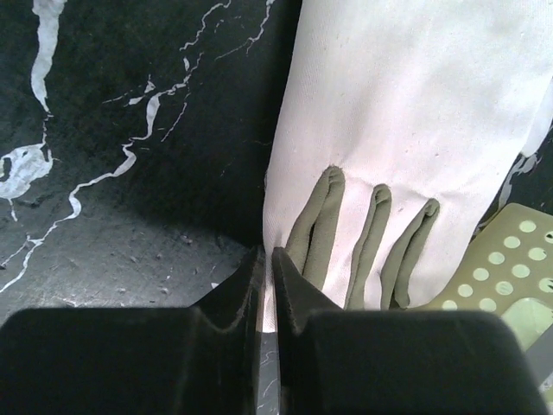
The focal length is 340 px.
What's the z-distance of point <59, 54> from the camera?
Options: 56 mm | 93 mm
93 mm

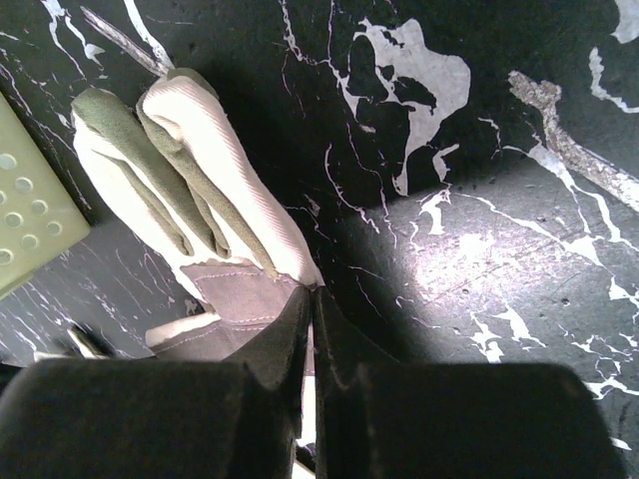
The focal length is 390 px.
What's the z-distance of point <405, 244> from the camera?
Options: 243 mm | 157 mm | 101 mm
157 mm

